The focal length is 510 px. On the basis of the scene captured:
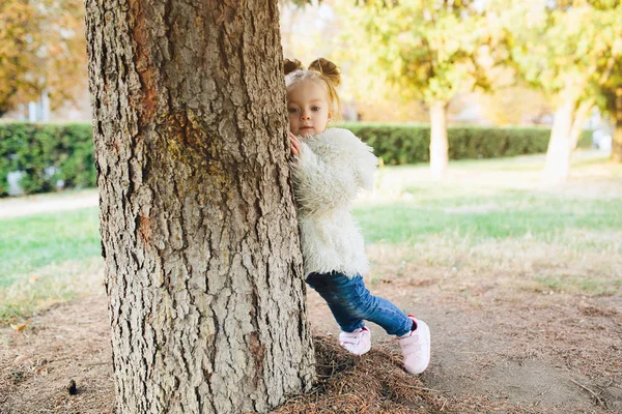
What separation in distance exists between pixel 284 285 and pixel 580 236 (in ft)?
16.4

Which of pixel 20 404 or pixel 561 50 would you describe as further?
pixel 561 50

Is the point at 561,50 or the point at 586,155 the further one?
the point at 586,155

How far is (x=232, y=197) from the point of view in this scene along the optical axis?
1.78 m

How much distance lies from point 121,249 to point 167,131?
46 centimetres

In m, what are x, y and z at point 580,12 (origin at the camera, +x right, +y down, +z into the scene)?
(5.23, -3.78, 9.96)

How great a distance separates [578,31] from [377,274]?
851 centimetres

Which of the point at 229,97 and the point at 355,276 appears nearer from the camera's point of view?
the point at 229,97

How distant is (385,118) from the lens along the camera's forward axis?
3173 centimetres

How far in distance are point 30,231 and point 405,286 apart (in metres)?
5.18

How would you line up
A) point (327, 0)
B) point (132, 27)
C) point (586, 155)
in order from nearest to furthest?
point (132, 27) < point (327, 0) < point (586, 155)

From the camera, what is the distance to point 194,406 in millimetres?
1818

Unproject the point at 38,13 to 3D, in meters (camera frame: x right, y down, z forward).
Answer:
(-7.01, -4.98, 13.21)

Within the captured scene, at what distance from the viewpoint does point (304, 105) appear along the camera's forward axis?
2281 mm

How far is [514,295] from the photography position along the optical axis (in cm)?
383

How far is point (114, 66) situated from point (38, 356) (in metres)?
1.93

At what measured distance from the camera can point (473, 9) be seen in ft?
38.1

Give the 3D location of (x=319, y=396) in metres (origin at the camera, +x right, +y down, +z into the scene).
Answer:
(0.03, 0.75, 2.03)

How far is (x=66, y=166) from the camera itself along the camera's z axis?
11430mm

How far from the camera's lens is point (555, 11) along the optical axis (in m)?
10.5

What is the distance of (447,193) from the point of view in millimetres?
10203

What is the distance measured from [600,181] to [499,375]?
11.7 meters

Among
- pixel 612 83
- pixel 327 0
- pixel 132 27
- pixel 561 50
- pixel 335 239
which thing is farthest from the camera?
pixel 327 0
